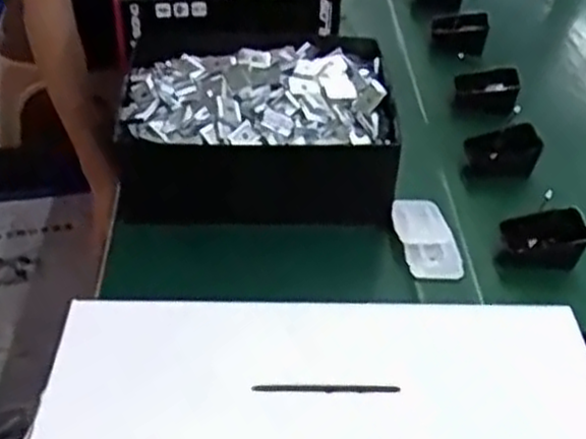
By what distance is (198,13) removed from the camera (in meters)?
0.842

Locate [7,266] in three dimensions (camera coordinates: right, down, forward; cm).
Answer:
(-41.2, 6.8, 116.4)

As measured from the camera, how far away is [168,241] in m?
0.684

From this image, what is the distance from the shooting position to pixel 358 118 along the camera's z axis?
69.5cm

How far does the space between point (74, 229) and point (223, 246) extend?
56.0 cm

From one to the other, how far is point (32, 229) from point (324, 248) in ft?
2.136

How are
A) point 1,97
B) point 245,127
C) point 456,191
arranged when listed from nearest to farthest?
point 245,127 → point 456,191 → point 1,97

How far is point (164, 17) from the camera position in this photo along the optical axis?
0.836 meters

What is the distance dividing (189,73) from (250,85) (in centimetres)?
6.0

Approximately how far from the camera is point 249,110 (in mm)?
693

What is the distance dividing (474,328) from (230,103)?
1.439 feet

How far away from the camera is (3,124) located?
1.519 metres

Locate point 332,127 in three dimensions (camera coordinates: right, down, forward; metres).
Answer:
(0.033, -0.078, 0.686)

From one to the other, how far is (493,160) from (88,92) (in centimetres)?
62.3

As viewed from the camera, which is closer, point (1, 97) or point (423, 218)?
point (423, 218)

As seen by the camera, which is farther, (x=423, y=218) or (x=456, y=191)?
(x=456, y=191)

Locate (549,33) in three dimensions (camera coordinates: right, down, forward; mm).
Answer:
(469, -341, 1467)

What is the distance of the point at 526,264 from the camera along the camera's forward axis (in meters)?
0.687

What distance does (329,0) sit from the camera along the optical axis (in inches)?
33.08

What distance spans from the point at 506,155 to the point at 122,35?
40.1cm

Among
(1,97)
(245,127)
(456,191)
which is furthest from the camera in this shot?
(1,97)

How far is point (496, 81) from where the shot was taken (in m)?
0.849

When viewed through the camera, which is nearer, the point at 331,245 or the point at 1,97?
the point at 331,245
